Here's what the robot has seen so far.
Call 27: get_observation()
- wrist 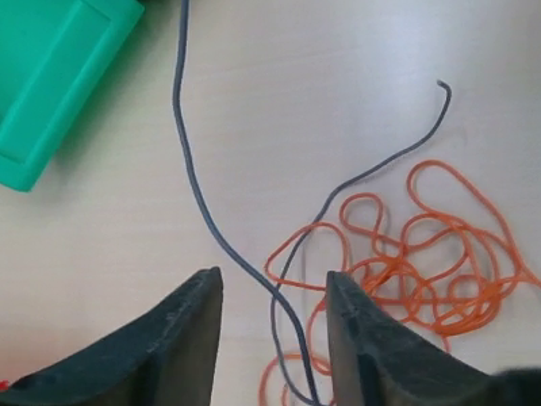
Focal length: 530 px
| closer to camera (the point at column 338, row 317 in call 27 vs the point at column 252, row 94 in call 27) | the point at column 338, row 317 in call 27 |
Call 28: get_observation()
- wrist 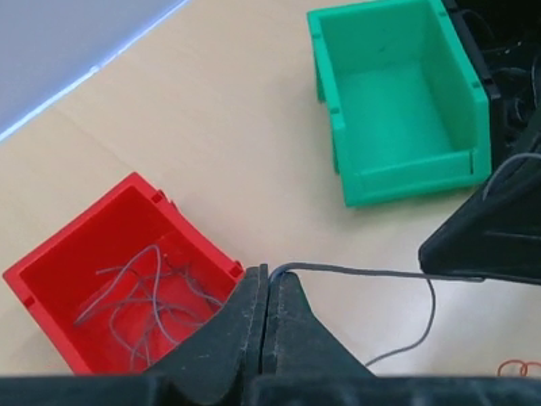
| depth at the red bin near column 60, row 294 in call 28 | 41.0 cm |
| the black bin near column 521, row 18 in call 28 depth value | 49.6 cm |
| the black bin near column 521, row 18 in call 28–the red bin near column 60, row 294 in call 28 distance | 47.7 cm |
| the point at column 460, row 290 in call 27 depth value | 22.4 cm |
